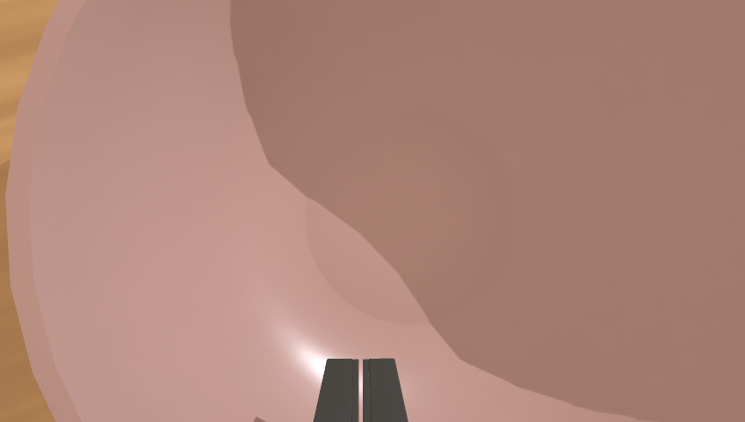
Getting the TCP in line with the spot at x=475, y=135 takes 0.03m to the right and 0.04m up.
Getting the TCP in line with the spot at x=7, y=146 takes 0.08m to the left and 0.04m up.
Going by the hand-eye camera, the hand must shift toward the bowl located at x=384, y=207 up.
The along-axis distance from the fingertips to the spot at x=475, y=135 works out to 0.05m.
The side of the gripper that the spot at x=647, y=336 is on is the right.
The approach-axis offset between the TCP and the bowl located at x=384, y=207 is 0.04m.
